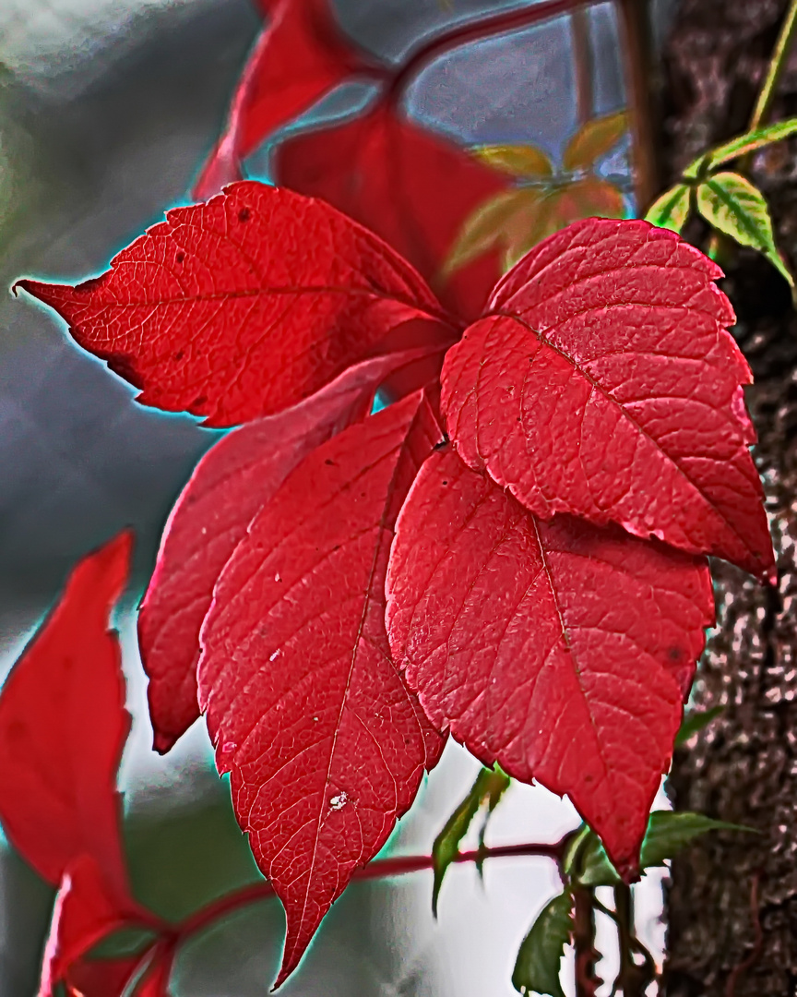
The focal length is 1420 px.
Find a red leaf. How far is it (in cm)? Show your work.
Pixel: (319, 670)
Edge pixels: (279, 981), (350, 426)
Size in the image = √((350 − 279)² + (981 − 426)²) = 560 px
Real size ≈ 8.9 cm
Distance from the camera = focal length × real size ÷ size in the image = 1420 × 8.9 ÷ 560 = 22.6 cm
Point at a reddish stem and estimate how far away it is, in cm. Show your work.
Pixel: (365, 871)
Edge pixels: (177, 925), (563, 838)
Size in the image = √((563 − 177)² + (925 − 838)²) = 396 px
Real size ≈ 8.9 cm
Distance from the camera = focal length × real size ÷ size in the image = 1420 × 8.9 ÷ 396 = 31.9 cm
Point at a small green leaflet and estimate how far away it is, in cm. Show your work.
Pixel: (651, 846)
Edge pixels: (574, 870), (751, 829)
Size in the image = √((751 − 574)² + (870 − 829)²) = 182 px
Real size ≈ 3.5 cm
Distance from the camera = focal length × real size ÷ size in the image = 1420 × 3.5 ÷ 182 = 27.3 cm
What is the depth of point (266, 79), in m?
0.375
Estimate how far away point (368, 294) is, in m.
0.249
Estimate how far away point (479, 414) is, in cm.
21.8
